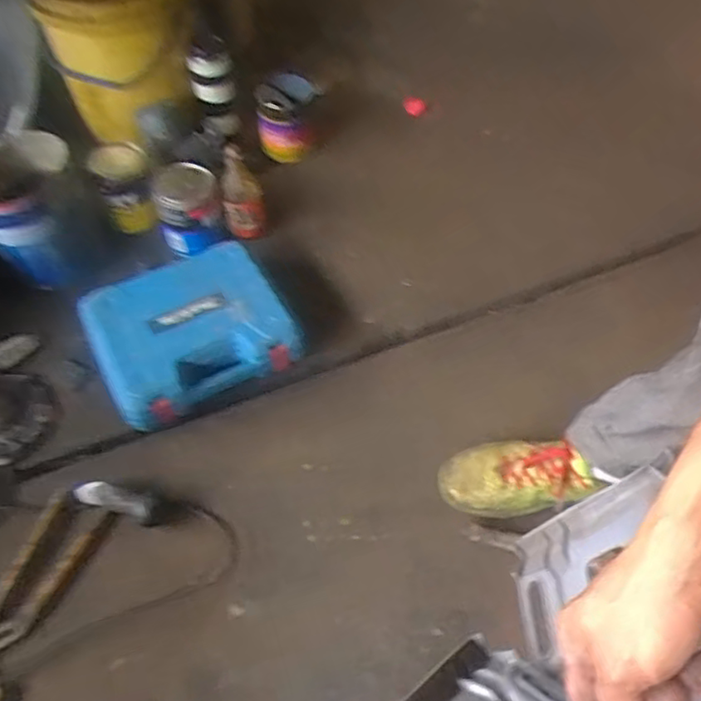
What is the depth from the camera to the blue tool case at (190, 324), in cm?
99.8
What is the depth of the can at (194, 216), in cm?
110.9
